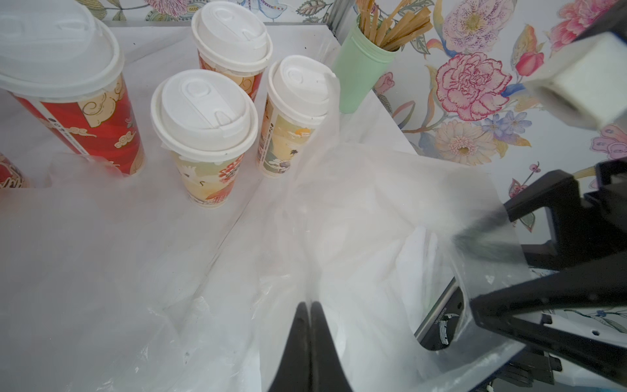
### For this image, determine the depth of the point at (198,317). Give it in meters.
Its depth is about 0.276 meters.

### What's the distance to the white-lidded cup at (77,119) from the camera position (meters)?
Depth: 0.193 meters.

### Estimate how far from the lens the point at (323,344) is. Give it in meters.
Looks like 0.070 meters.

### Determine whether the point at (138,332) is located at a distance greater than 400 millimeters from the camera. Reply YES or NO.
NO

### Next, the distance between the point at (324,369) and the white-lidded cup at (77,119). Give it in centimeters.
approx 26.8 centimeters

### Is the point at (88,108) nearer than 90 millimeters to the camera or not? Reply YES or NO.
NO

